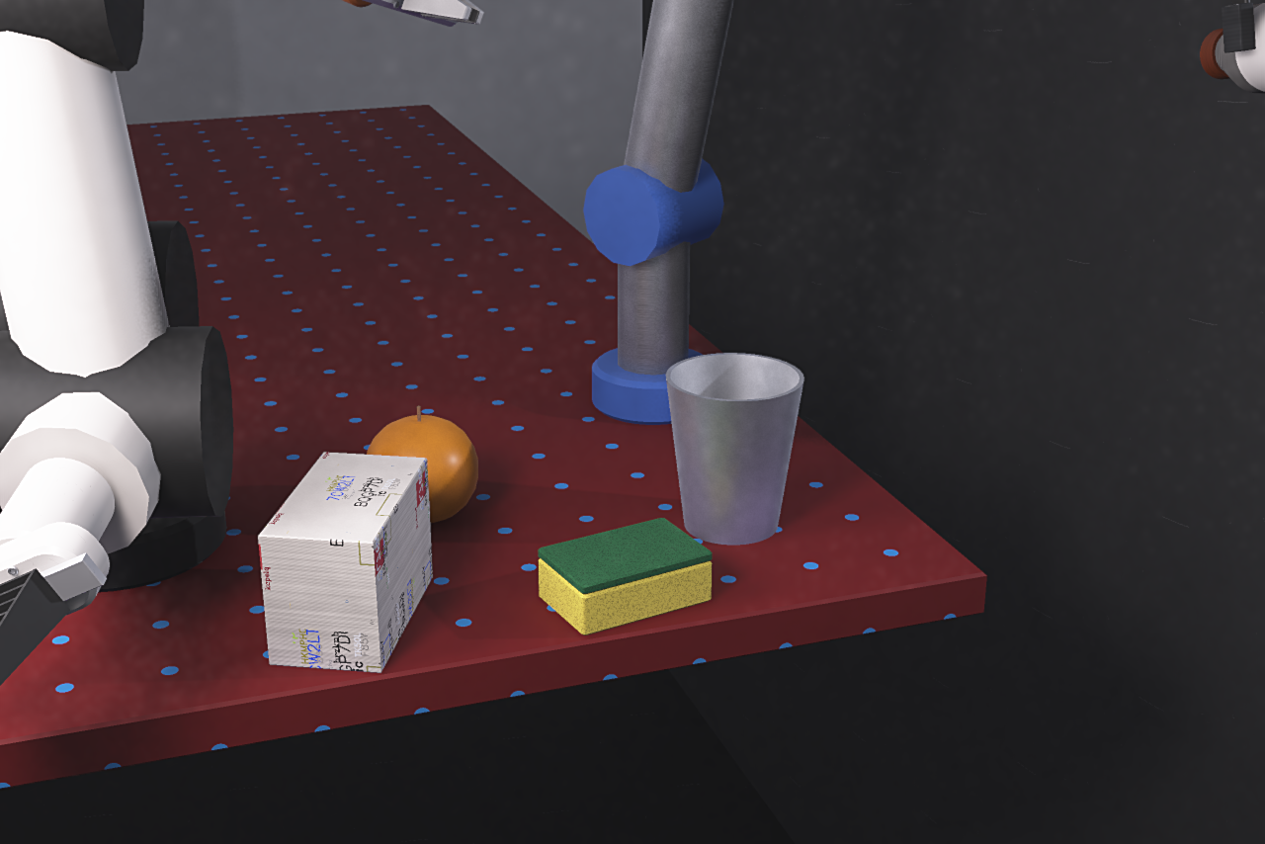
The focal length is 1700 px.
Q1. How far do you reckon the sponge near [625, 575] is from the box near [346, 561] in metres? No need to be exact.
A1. 0.17 meters.

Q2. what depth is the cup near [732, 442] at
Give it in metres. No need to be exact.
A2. 1.07 meters.

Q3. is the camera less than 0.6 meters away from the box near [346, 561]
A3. No.

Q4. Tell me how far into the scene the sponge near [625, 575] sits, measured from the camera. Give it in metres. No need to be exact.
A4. 1.00 meters.

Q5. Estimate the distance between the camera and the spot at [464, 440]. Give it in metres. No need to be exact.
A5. 1.13 meters.

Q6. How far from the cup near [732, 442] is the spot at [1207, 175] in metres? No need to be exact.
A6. 0.51 meters.

